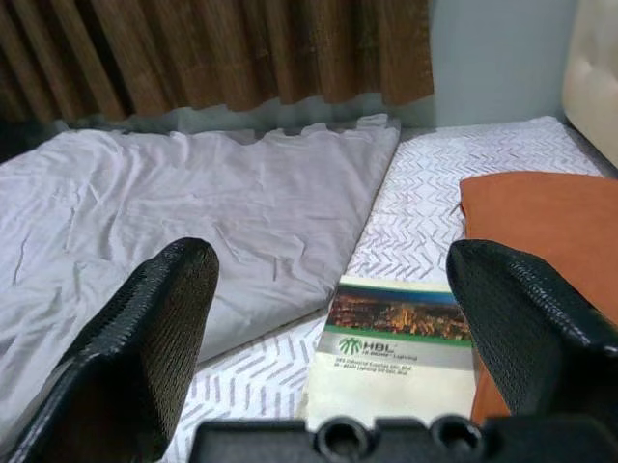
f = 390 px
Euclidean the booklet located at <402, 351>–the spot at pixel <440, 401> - 7.0 centimeters
